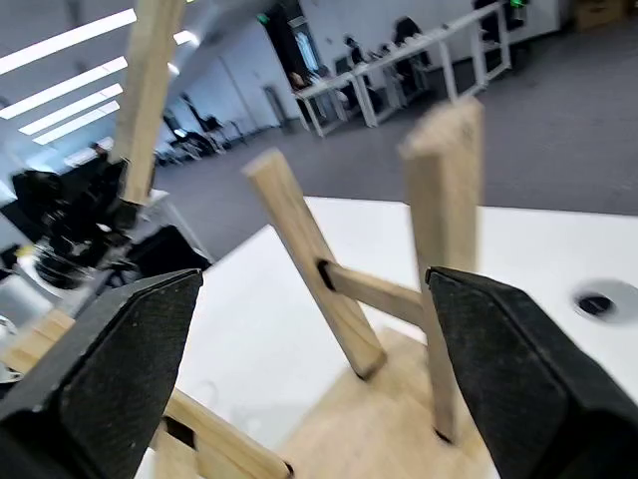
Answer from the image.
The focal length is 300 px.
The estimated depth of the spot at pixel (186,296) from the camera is 3.6 in.
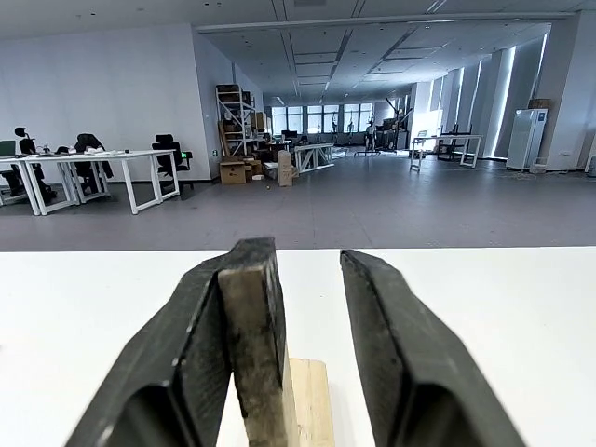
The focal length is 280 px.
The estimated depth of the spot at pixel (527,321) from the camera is 10.3 in.
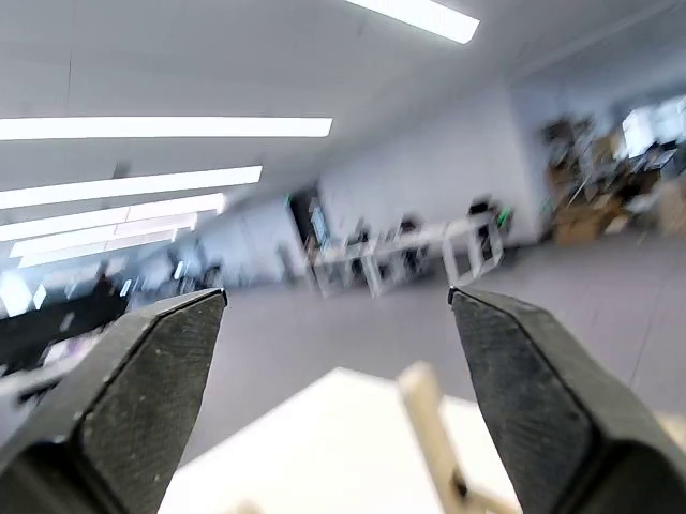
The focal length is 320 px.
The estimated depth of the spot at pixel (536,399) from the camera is 2.4 in.
